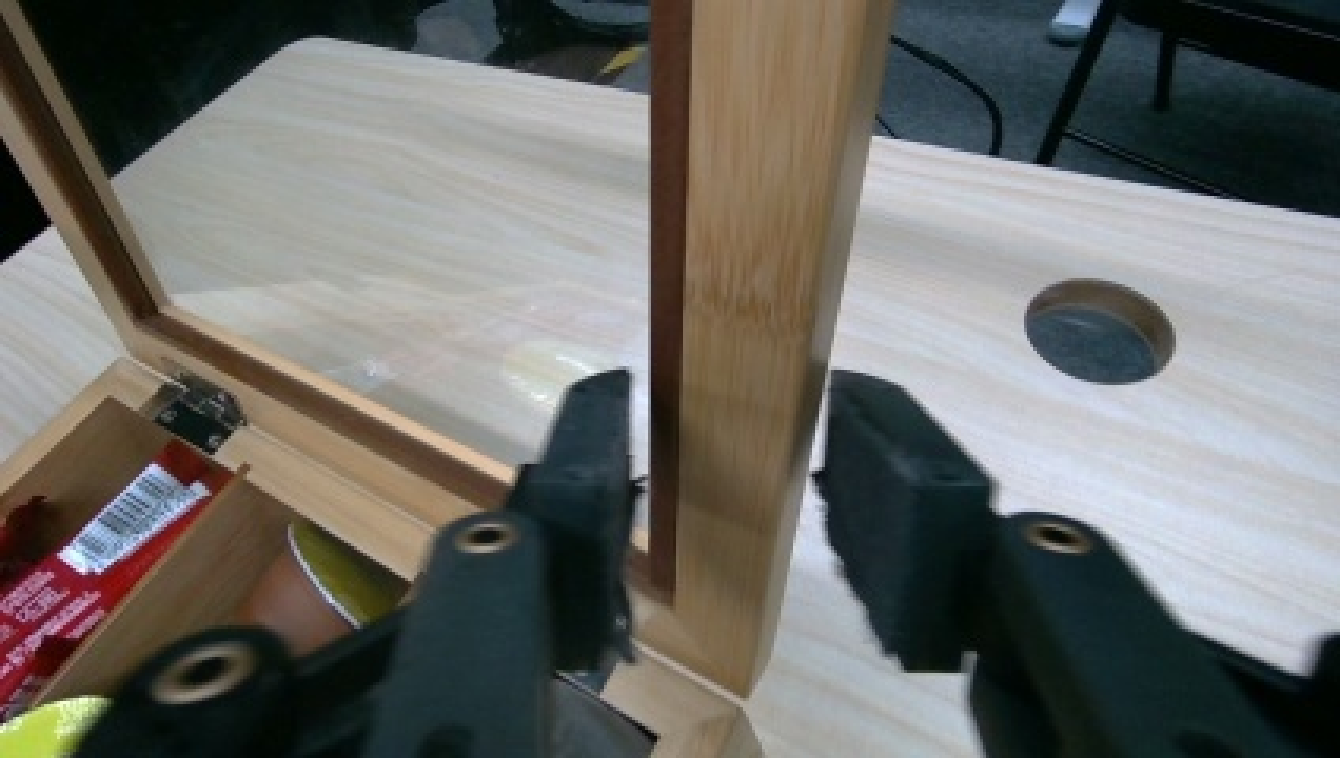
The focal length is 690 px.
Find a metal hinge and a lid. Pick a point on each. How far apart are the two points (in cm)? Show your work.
Metal hinge: at (197, 412), depth ≈ 20.8 cm
Lid: at (352, 213), depth ≈ 37.0 cm
Offset in the image plane ≈ 10.4 cm
Depth offset = 37.0 - 20.8 = 16.2 cm
Total distance = sqrt(offset in the image plane^2 + depth offset^2) = sqrt(10.4^2 + 16.2^2) = 19.3 cm
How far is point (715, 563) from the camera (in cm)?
10.2
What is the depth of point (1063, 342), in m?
0.260
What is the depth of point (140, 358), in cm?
22.2
